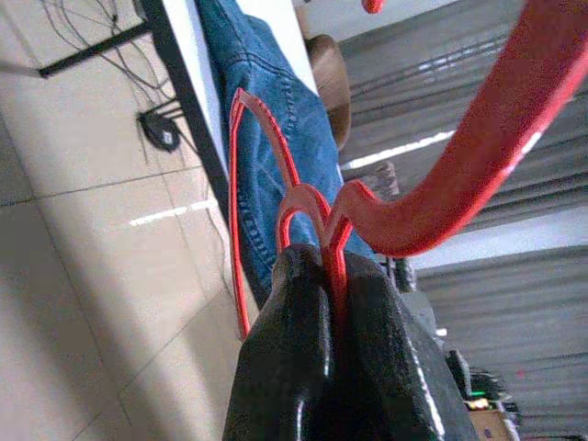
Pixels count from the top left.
Tell me the distance between the camera and the surface at (x=217, y=129). (Unit: centimeters) Reply in plain English.

The range from the camera to the surface at (x=217, y=129) is 30.1 cm.

depth from camera for the surface at (x=253, y=228)
(Unit: centimeters) Reply in plain English.

The surface at (x=253, y=228) is at a depth of 31.4 cm.

What depth does the camera see the surface at (x=62, y=393) at? (Unit: centimeters) Reply in plain English.

The surface at (x=62, y=393) appears at a camera distance of 83.6 cm.

